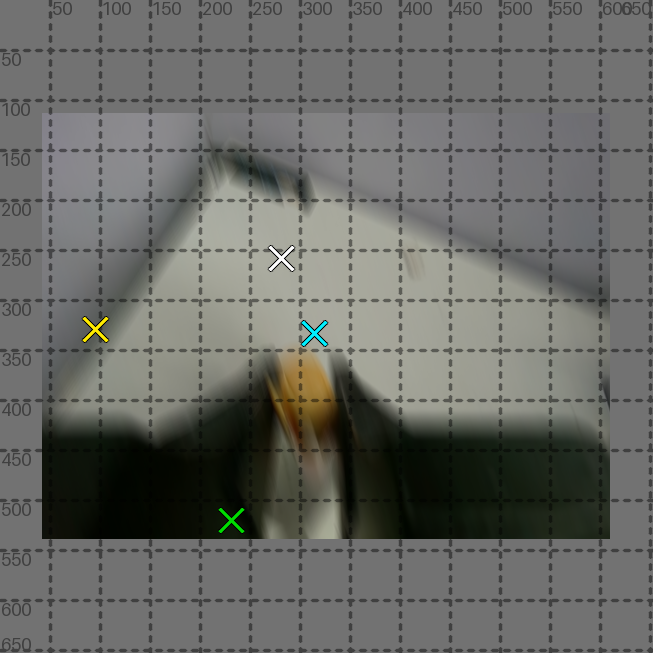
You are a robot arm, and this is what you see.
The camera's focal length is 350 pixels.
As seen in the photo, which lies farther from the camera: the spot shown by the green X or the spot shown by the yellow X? The spot shown by the yellow X is farther.
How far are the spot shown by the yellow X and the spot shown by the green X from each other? Looks like 350 mm.
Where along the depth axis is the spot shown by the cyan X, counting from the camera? Depth: 379 mm.
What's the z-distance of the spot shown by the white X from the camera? It's about 406 mm away.
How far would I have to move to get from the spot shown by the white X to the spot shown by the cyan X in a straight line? 99 mm or so.
